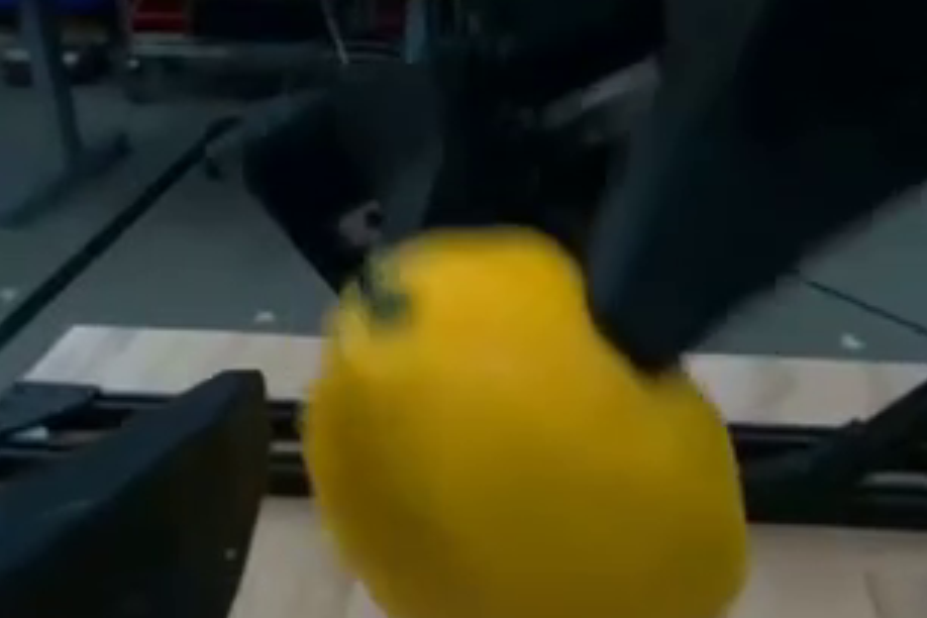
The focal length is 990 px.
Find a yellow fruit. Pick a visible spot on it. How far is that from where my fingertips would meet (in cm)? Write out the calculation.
Where the fingertips would meet: pixel (630, 426), depth ≈ 11.0 cm
Yellow fruit: pixel (522, 468), depth ≈ 10.2 cm
Forward = object depth - fingertip depth = 10.2 - 11.0 = -0.8 cm
Right of the fingertips ≈ -1.2 cm
Down from the fingertips ≈ 0.3 cm
Straight-line distance = sqrt(forward^2 + right^2 + down^2) = sqrt((-0.8)^2 + (-1.2)^2 + 0.3^2) = 1.5 cm
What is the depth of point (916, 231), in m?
3.017
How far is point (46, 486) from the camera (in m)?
0.076
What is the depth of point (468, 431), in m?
0.101
